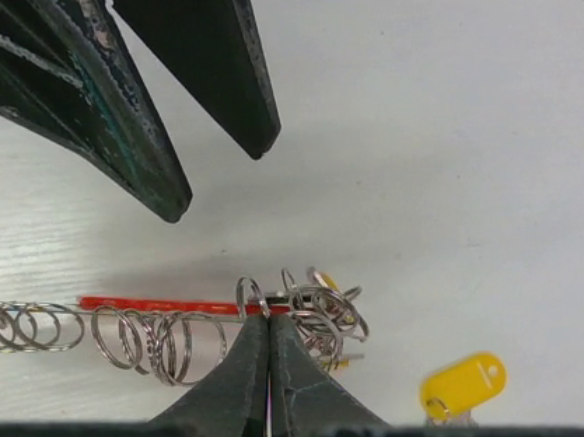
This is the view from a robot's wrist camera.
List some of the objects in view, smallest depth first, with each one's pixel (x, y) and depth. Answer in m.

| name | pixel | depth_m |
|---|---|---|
| orange object | [88, 303] | 0.257 |
| yellow plastic object | [467, 384] | 0.273 |

